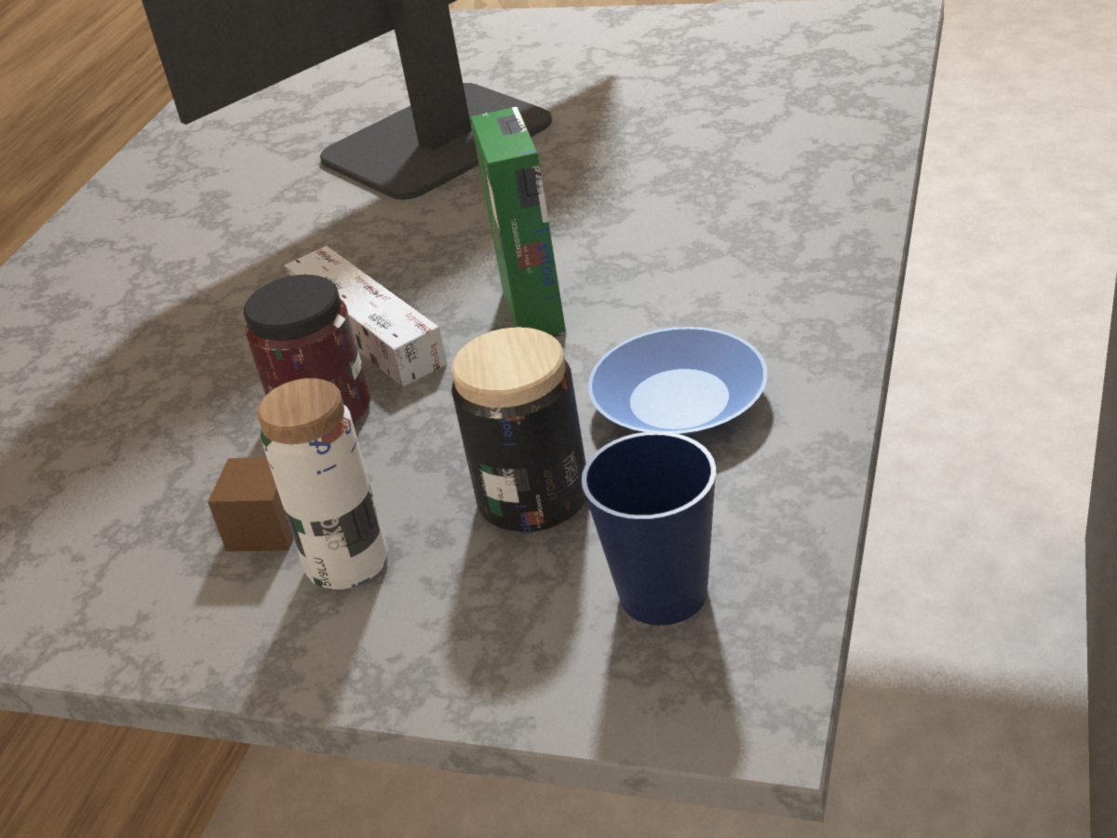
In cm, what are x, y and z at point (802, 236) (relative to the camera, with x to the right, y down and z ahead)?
(22.5, -16.7, 131.8)

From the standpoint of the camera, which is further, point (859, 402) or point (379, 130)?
point (379, 130)

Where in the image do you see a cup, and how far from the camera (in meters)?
[658,544], 0.898 meters

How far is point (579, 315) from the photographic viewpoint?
1.27m

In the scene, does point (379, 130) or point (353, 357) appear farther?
point (379, 130)

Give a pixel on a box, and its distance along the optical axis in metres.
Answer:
(379,318), 1.230 metres

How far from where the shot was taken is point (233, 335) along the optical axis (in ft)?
4.32

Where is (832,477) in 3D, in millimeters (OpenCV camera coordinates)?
(201, 43, 1050)

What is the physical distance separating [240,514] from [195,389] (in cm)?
24.1

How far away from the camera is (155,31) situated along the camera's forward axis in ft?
4.27

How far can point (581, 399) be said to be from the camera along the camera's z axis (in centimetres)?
116.6

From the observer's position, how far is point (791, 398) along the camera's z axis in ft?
3.71

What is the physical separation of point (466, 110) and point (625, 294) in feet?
1.25

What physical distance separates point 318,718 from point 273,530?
0.18 metres

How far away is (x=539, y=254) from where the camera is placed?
119.2cm

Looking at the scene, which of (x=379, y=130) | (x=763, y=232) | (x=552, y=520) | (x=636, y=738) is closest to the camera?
(x=636, y=738)

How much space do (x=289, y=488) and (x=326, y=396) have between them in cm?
6.8

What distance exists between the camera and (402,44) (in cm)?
147.7

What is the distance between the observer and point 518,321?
1.23m
